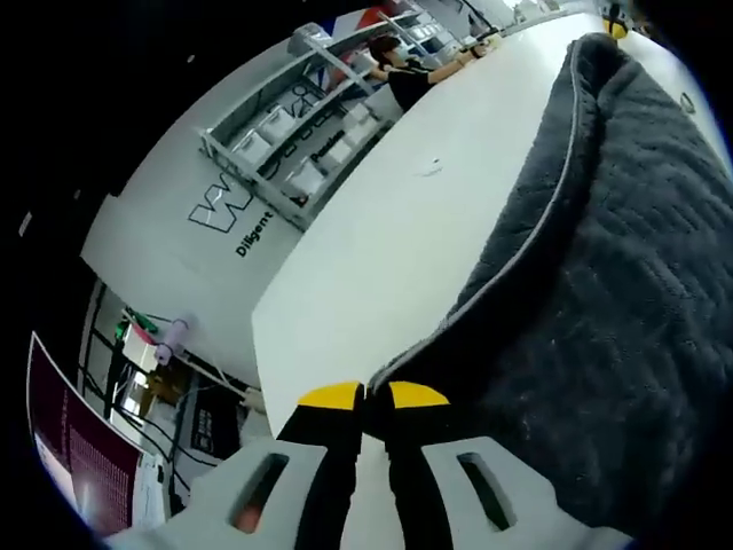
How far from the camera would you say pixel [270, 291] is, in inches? about 29.4 in
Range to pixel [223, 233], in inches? about 82.0 in
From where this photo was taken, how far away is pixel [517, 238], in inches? about 6.0 in
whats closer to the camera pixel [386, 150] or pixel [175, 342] pixel [386, 150]
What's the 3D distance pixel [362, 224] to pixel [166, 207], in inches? about 96.2 in
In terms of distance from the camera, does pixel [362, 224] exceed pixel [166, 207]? no
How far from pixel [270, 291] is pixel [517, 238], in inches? about 29.1 in
